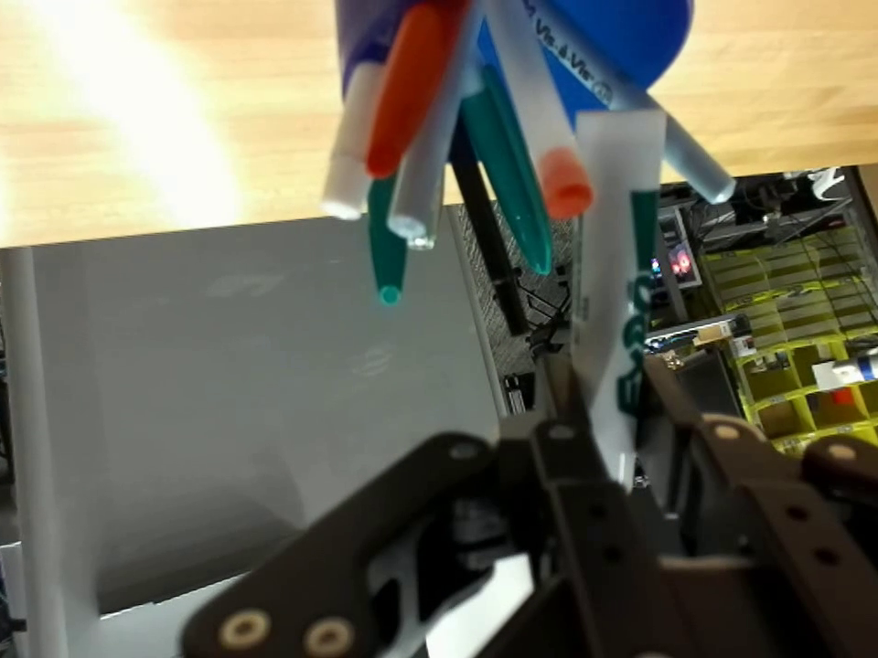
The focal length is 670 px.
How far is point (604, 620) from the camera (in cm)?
7.3
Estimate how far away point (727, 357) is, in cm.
367.6
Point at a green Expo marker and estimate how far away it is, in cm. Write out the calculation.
Position in the image: (613, 302)
Edge pixels: (579, 292), (651, 294)
Size in pixels = √((651 - 579)² + (294 - 292)²) = 72 px
Real size ≈ 1.6 cm
Distance = focal length × real size / size in pixels = 670 × 1.6 / 72 = 14.9 cm
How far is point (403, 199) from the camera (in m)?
0.136
